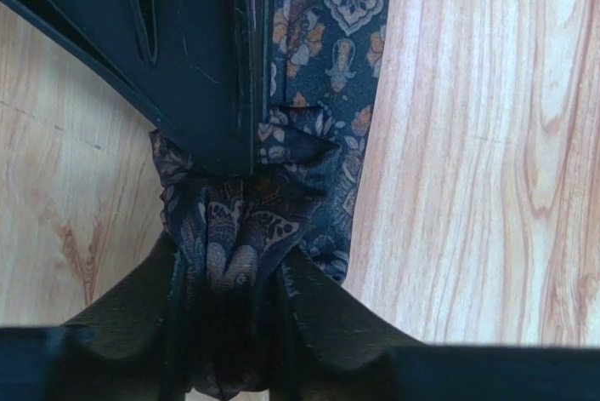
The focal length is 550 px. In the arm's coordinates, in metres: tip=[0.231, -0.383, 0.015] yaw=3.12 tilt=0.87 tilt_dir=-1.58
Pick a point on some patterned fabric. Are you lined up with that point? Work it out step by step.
Patterned fabric: at (247, 220)
Where the gripper would land if lowered straight down: (234, 229)
Error right in the image ≈ 0.003 m
Error up in the image ≈ 0.007 m
Image right, in the arm's axes = (cos(yaw), sin(yaw)) = (cos(3.12), sin(3.12)) = (-1.000, 0.022)
Image up, in the arm's axes = (-sin(yaw), cos(yaw)) = (-0.022, -1.000)
Move = error right * image right + error up * image up = 0.003 * (-1.000, 0.022) + 0.007 * (-0.022, -1.000) = (-0.003, -0.007) m
New position = tip + move = (0.231, -0.383) + (-0.003, -0.007) = (0.228, -0.390) m
Distance to move = sqrt((-0.003)^2 + (-0.007)^2) = 0.008 m
Lined up (within 0.02 m)? 0.008 < 0.02, so yes
